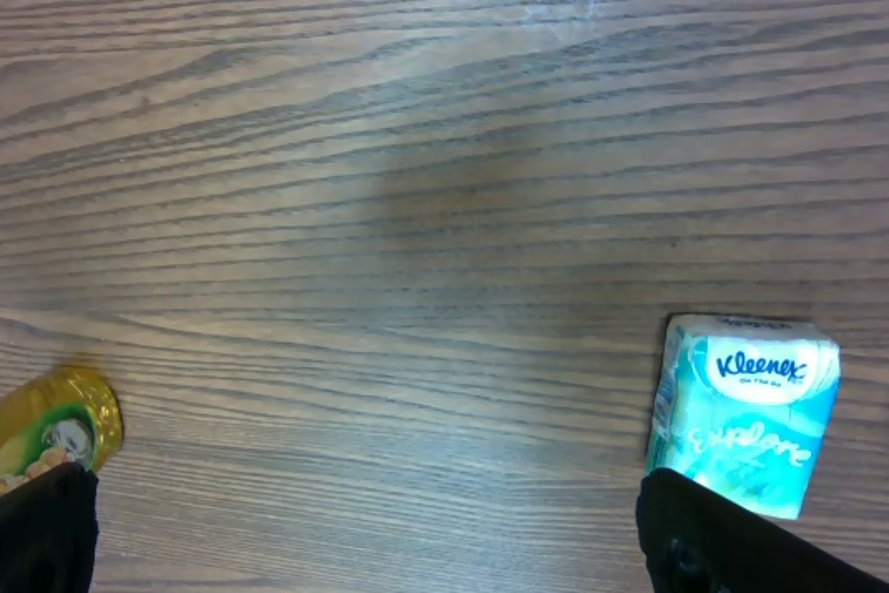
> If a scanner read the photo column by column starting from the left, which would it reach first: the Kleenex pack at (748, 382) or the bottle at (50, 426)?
the bottle
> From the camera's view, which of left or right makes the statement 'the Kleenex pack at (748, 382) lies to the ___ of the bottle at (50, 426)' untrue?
left
